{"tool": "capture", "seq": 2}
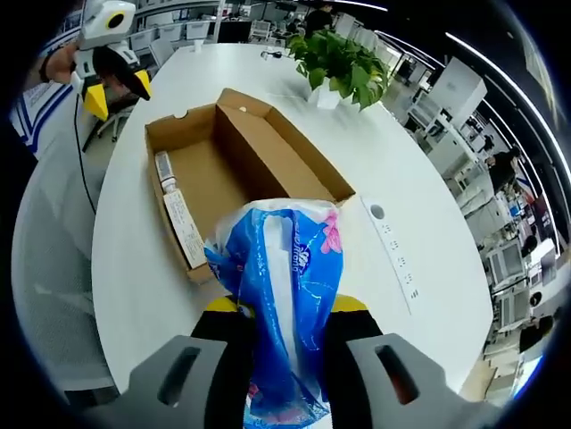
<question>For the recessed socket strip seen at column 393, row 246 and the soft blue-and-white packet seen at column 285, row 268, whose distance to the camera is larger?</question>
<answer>recessed socket strip</answer>
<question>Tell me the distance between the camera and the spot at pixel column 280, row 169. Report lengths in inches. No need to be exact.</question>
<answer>11</answer>
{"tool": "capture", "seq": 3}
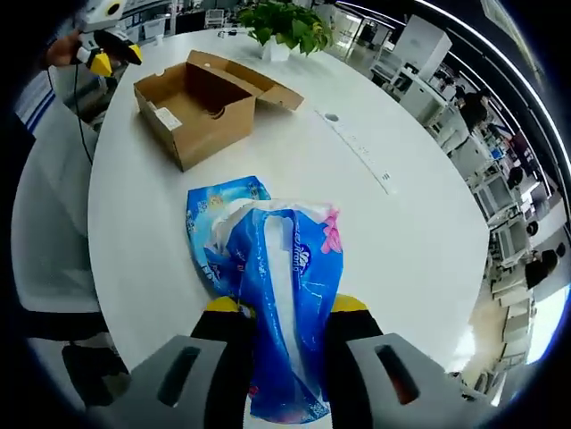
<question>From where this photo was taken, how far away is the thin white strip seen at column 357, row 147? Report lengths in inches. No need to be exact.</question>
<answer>16</answer>
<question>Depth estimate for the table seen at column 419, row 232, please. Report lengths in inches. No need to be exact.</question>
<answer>13</answer>
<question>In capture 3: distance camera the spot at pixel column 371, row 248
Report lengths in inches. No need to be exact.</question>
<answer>11</answer>
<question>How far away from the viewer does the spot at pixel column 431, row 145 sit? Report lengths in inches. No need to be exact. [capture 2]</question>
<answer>90</answer>
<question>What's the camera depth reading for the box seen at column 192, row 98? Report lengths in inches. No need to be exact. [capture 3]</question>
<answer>15</answer>
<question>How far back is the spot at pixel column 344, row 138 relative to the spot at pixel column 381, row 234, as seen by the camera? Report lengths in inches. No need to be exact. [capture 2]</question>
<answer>6</answer>
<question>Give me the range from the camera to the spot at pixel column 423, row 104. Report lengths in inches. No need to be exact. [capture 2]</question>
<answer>80</answer>
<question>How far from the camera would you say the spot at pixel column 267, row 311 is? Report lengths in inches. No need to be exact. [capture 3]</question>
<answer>3</answer>
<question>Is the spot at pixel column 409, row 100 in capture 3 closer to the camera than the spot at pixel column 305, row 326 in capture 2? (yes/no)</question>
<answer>no</answer>
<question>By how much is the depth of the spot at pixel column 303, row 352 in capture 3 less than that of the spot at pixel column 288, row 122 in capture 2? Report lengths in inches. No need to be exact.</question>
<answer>13</answer>
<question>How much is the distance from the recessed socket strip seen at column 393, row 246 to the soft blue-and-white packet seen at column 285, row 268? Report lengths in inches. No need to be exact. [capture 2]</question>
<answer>15</answer>
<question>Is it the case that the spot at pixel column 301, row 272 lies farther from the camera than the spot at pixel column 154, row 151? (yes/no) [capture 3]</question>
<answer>no</answer>
